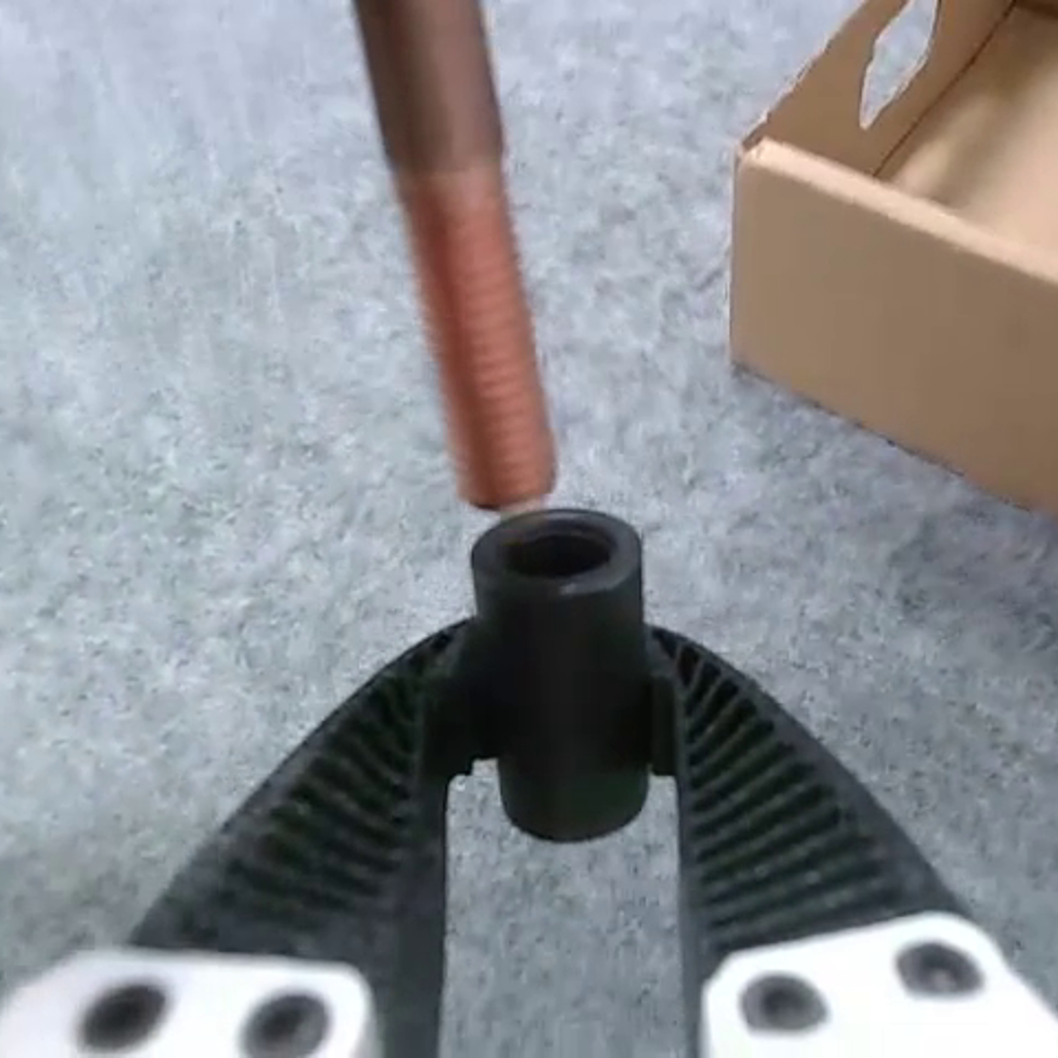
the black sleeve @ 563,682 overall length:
41 mm
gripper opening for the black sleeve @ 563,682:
24 mm
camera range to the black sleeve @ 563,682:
114 mm
